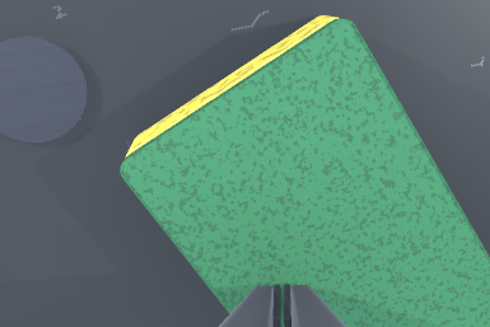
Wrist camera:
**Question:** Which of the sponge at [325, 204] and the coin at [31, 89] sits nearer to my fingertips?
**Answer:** Pretty sure it's the sponge.

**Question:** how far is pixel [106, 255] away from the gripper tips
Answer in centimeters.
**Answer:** It's 5.1 centimeters.

